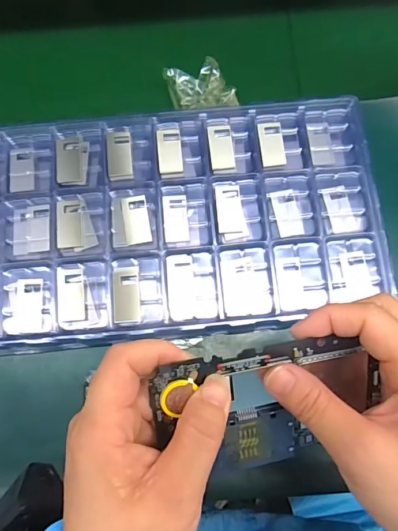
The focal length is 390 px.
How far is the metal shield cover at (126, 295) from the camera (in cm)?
33.7
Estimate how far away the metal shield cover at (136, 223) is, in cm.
35.2
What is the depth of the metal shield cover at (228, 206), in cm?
35.2
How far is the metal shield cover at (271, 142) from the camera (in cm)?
36.6
